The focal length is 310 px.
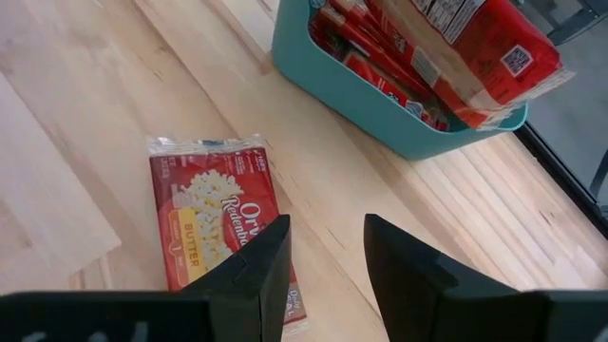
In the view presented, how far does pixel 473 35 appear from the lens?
10.17 inches

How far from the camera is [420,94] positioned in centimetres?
36.6

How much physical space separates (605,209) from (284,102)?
0.522 metres

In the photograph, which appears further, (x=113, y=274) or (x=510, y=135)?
(x=510, y=135)

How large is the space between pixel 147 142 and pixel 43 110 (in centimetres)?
8.3

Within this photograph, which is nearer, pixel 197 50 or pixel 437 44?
pixel 437 44

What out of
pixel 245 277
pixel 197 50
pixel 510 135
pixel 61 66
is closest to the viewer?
pixel 245 277

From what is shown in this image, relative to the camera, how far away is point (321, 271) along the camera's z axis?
0.946 feet

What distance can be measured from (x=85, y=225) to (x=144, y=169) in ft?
0.200

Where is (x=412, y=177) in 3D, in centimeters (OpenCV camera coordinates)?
(13.5, 0.6, 37.7)

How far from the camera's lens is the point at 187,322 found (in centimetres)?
3.6

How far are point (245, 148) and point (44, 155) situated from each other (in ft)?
0.525

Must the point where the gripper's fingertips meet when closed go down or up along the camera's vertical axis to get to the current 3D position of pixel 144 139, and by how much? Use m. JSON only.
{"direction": "up", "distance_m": 0.048}

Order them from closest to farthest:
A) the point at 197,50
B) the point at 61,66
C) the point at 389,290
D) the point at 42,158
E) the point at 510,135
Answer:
the point at 389,290 → the point at 42,158 → the point at 61,66 → the point at 197,50 → the point at 510,135

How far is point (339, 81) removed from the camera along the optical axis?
1.046 ft

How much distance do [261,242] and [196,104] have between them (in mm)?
259

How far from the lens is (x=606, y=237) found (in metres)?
0.477

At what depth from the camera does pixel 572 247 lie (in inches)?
17.38

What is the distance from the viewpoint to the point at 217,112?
312 millimetres

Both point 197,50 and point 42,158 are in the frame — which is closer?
point 42,158

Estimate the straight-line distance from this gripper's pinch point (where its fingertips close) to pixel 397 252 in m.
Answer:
0.035

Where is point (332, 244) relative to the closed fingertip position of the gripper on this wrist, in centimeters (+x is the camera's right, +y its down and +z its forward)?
(1.8, 5.2, 19.4)

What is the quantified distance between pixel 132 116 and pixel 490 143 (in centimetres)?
47.2

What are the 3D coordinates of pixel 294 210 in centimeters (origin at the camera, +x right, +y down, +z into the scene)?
(-0.7, 3.7, 30.2)

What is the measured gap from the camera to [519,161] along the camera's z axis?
47.0 cm

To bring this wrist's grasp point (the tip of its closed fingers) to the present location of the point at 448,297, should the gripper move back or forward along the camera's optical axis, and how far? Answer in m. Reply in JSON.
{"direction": "back", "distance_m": 0.053}

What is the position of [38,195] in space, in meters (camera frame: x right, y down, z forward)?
(-0.199, 0.017, 0.230)
